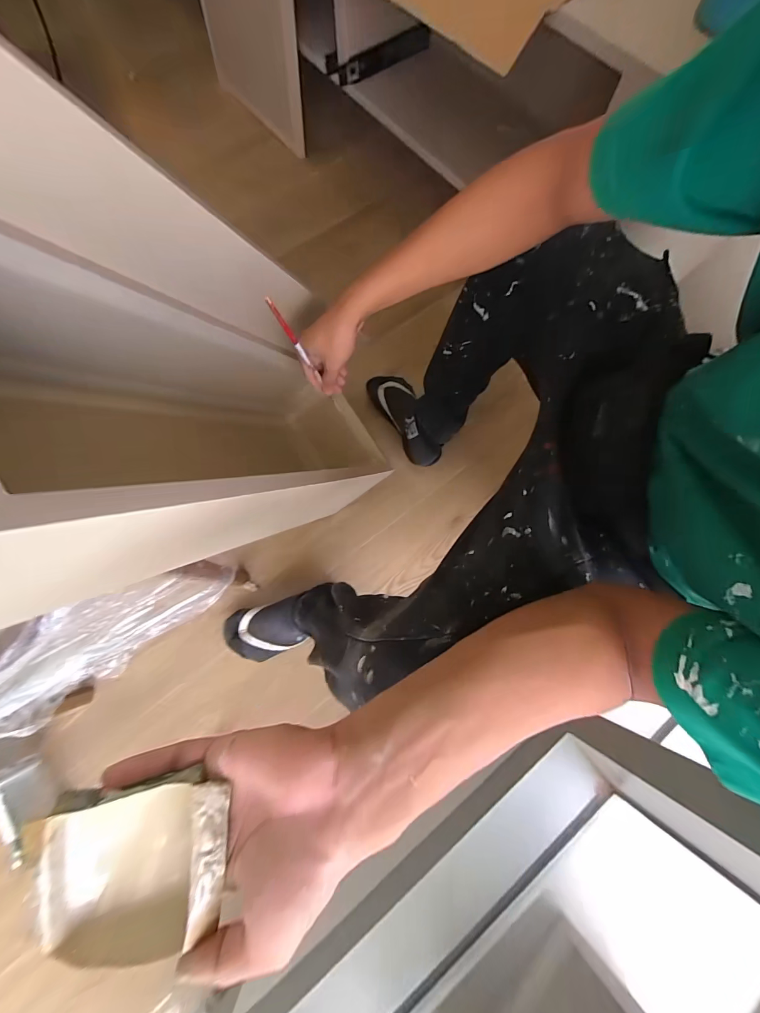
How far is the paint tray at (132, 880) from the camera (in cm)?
20.9
